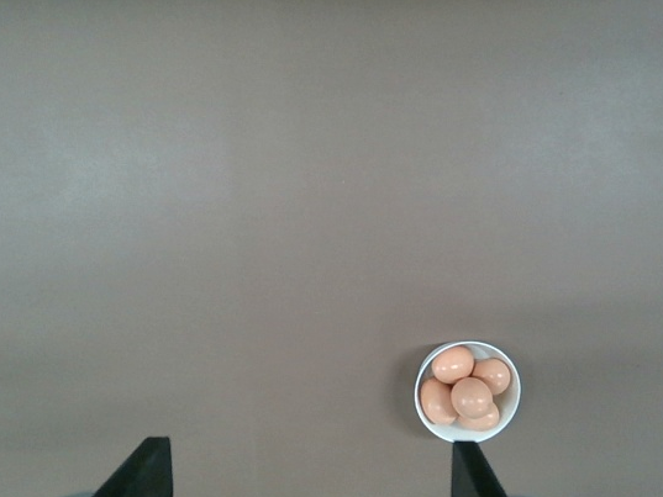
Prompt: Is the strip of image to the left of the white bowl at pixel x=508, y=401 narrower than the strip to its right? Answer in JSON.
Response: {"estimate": "no"}

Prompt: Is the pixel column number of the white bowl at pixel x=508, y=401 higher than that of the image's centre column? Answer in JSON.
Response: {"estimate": "yes"}

